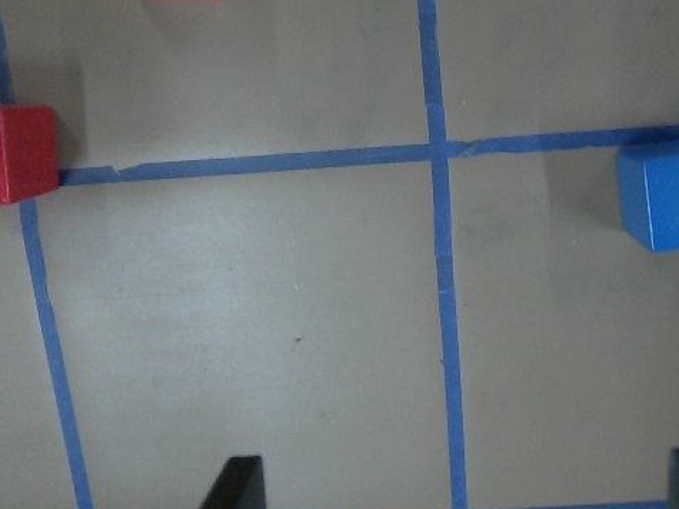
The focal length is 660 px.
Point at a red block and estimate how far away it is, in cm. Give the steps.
Pixel: (5, 152)
Edge pixels: (5, 106), (5, 203)
Apparent size = 203 - 106 = 97 px
Actual size ~ 5.0 cm
Depth = focal length * actual size / apparent size = 660 * 5.0 / 97 = 34.0 cm
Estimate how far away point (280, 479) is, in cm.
43.2
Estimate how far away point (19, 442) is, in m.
0.429
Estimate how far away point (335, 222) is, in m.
0.394
